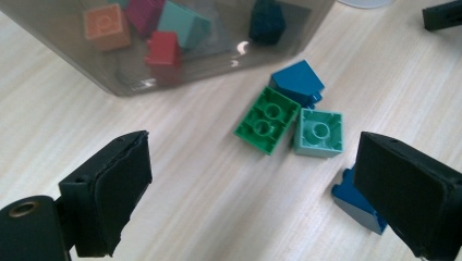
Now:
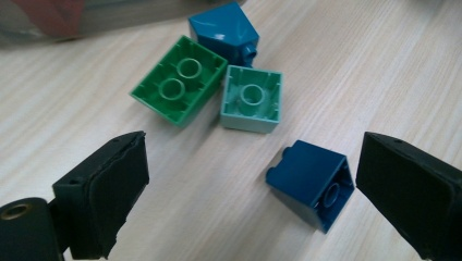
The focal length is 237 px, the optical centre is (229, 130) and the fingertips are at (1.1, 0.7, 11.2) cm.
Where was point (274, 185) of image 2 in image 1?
[340, 198]
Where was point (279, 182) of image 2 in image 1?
[344, 196]
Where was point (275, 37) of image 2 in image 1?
[328, 79]
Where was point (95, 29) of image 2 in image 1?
[192, 79]
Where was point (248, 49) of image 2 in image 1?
[315, 97]
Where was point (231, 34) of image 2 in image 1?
[303, 86]
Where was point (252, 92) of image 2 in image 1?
[320, 129]
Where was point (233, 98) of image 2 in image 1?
[305, 132]
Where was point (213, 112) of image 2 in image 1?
[286, 142]
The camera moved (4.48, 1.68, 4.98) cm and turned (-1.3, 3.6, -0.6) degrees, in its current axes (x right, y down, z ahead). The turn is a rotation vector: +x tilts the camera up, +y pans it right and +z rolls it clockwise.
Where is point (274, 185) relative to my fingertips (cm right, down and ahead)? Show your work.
Same point in image 1: (340, 198)
Lens distortion: small
Corrected for the turn = (340, 198) rotated by (1.3, -3.6, 0.6) degrees = (321, 192)
Shift in x = 321 - 274 = 47 px
Pixels from centre = 321 - 229 = 92 px
Depth = (focal length · move right - pixels from centre · move ahead) / shift = (237 · 4.48 - 92 · 4.98) / 47 = (1061.76 - 458.16) / 47 = 603.6 / 47 = 12.8 cm
Right of the camera = (x - centre x) · depth / focal length = (274 - 229) · 12.8 / 237 = 2.4 cm
Down from the camera = (y - centre y) · depth / focal length = (185 - 130) · 12.8 / 237 = 3.0 cm
From the fingertips = (right, down, depth) - fingertips = (2.4, 3.0, 12.8) - (1.1, 0.7, 11.2) = (1.3, 2.3, 1.6) cm
Between the fingers? no
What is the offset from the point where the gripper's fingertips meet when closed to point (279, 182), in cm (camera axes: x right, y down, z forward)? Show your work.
Same point in image 1: (344, 196)
Lens distortion: small
Corrected for the turn = (344, 196) rotated by (1.3, -3.6, 0.6) degrees = (325, 190)
Shift in x = 325 - 279 = 46 px
Pixels from centre = 325 - 229 = 96 px
Depth = (focal length · move right - pixels from centre · move ahead) / shift = (237 · 4.48 - 96 · 4.98) / 46 = (1061.76 - 478.08) / 46 = 583.68 / 46 = 12.7 cm
Right of the camera = (x - centre x) · depth / focal length = (279 - 229) · 12.7 / 237 = 2.7 cm
Down from the camera = (y - centre y) · depth / focal length = (182 - 130) · 12.7 / 237 = 2.8 cm
From the fingertips = (right, down, depth) - fingertips = (2.7, 2.8, 12.7) - (1.1, 0.7, 11.2) = (1.6, 2.1, 1.5) cm
Between the fingers? no
